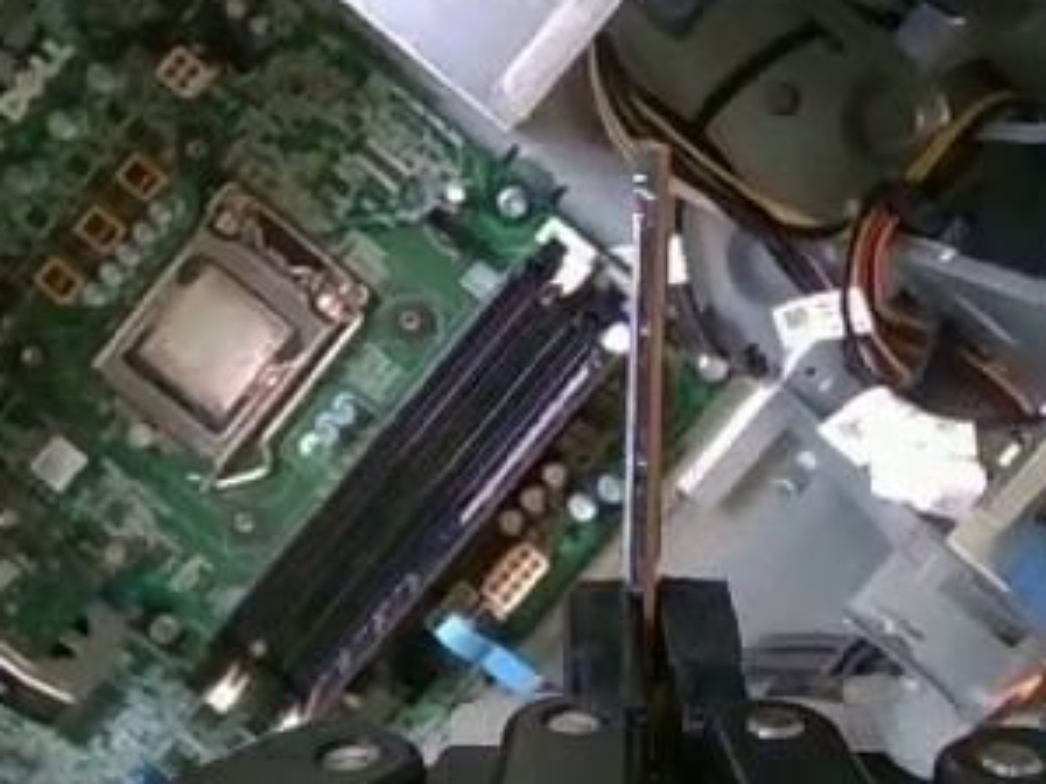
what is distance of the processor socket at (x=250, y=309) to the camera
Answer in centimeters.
~38.1 cm.
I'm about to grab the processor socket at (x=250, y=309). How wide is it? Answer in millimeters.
~67 mm.
